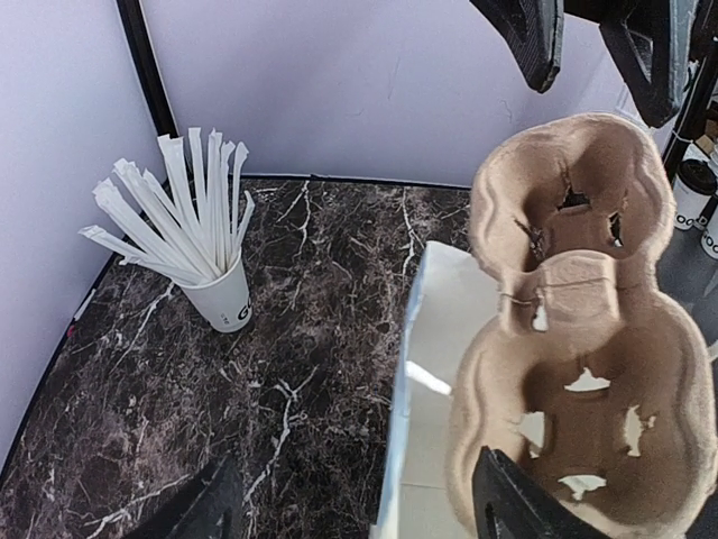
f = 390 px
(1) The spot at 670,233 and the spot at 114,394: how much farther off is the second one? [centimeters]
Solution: ~29.5cm
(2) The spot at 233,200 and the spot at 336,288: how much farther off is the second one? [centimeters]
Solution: ~14.2cm
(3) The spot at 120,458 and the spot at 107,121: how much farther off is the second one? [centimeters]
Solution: ~18.7cm
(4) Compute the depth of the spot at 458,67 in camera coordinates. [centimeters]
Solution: ~55.0cm
